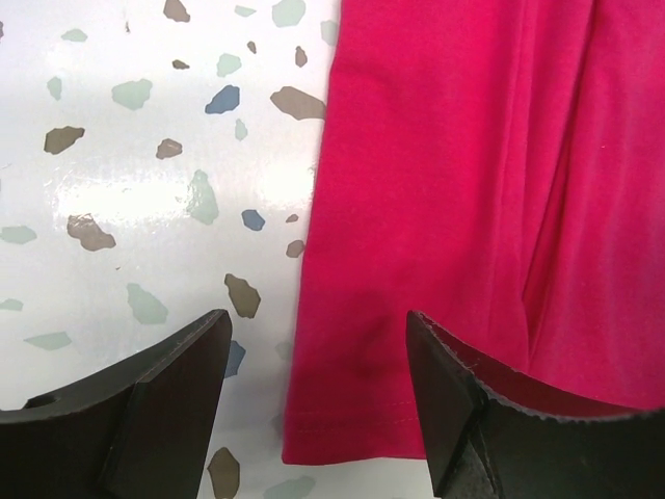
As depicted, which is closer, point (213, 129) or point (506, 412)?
point (506, 412)

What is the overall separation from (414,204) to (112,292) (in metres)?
0.125

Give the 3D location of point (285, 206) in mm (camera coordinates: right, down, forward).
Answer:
(-22, -19, 166)

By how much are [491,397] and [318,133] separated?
0.418 feet

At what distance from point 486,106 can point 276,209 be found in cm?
10.2

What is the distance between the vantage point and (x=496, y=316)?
17.6cm

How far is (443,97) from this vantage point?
0.174m

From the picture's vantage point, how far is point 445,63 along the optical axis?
17.3cm

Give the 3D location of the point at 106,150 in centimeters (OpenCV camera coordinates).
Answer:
(-8.9, -3.9, 15.4)

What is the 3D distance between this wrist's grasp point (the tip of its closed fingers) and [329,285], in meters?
0.022

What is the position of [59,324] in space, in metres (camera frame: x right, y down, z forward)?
(-0.105, 0.027, 0.150)

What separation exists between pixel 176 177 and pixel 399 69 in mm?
102

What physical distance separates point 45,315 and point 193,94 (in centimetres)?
10.1

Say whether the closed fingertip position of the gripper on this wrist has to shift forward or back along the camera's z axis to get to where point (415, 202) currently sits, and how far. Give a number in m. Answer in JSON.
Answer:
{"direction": "forward", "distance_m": 0.024}

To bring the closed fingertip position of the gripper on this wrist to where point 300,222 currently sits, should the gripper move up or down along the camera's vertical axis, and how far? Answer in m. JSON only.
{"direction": "up", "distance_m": 0.037}

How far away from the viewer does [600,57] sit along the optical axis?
186mm

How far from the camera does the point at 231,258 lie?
161 millimetres

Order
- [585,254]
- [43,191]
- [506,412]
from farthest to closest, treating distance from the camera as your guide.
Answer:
[585,254]
[43,191]
[506,412]

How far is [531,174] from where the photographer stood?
180 millimetres

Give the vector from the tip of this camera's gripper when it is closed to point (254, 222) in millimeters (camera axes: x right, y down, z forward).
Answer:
(-26, -36, 15)

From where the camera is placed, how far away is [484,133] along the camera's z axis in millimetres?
177

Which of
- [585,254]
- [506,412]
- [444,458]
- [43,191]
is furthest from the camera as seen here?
[585,254]

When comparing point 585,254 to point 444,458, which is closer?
point 444,458

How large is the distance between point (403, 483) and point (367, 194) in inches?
4.89

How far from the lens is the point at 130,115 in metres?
0.155

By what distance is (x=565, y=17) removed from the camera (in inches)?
7.15
